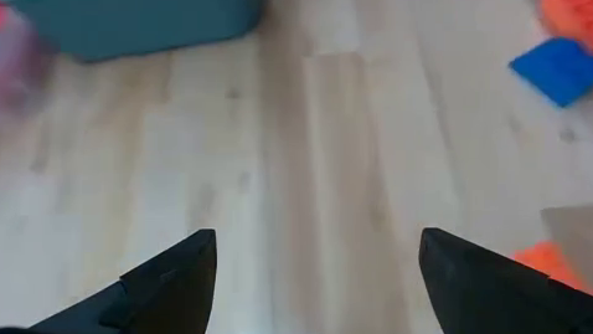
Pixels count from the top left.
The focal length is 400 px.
Input: Which border of the frame, left or right, lies furthest from the blue block at pixel 565,71?
Output: left
Input: To bring the blue block at pixel 565,71 to the middle of the view, should the viewport pan right or left?
Output: right
